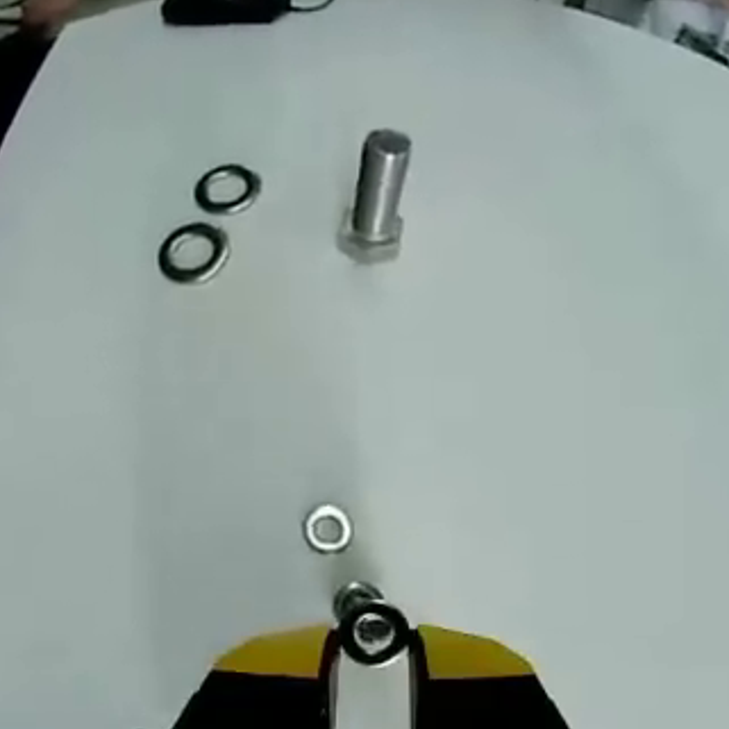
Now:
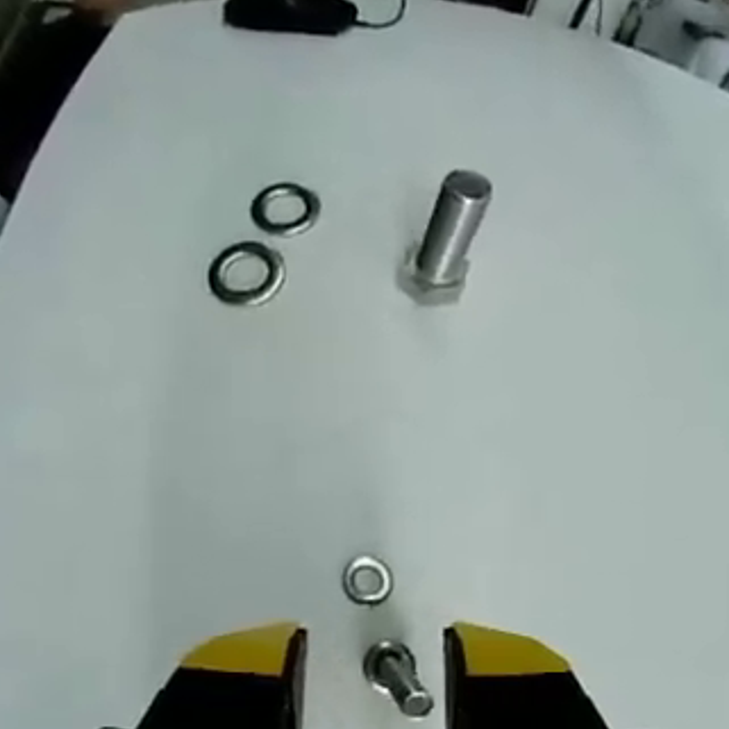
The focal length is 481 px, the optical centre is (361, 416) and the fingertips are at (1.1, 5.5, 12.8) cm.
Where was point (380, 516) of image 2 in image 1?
[336, 470]
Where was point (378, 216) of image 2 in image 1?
[317, 186]
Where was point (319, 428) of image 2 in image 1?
[271, 389]
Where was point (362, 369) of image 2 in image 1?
[308, 329]
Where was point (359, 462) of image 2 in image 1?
[312, 417]
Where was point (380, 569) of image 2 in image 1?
[340, 518]
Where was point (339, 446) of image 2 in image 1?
[291, 404]
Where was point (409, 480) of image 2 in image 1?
[361, 430]
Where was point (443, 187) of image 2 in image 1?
[365, 146]
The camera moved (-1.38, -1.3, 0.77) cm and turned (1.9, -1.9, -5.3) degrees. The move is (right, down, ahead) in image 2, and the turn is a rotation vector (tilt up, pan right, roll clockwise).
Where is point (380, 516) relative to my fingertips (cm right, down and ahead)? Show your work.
Match in image 1: (336, 470)
Lens distortion: small
Corrected for the turn = (336, 470) rotated by (-1.9, 1.9, 5.3) degrees = (346, 484)
Parallax in x = 346 − 380 = -34 px
Pixels from centre = 346 − 361 = -15 px
Depth = (focal length × move right − pixels from centre × move ahead) / parallax = (481 × (-1.38) − (-15) × 0.77) / (-34) = (-663.78 − (-11.55)) / (-34) = -652.23 / (-34) = 19.2 cm
Right of the camera = (x − centre x) × depth / focal length = (380 − 361) × 19.2 / 481 = 0.8 cm
Down from the camera = (y − centre y) × depth / focal length = (516 − 416) × 19.2 / 481 = 4.0 cm
Offset = (right, down, depth) − fingertips = (0.8, 4.0, 19.2) − (1.1, 5.5, 12.8) = (-0.3, -1.5, 6.4) cm
Between the fingers? no
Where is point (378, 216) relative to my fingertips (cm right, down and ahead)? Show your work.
Match in image 1: (317, 186)
Lens distortion: too large to triangulate
Depth by eye ≈ 23.1 cm
Right of the camera ≈ 0.9 cm
Down from the camera ≈ -10.2 cm
Offset = (right, down, depth) − fingertips = (0.9, -10.2, 23.1) − (1.1, 5.5, 12.8) = (-0.2, -15.7, 10.3) cm
Between the fingers? no
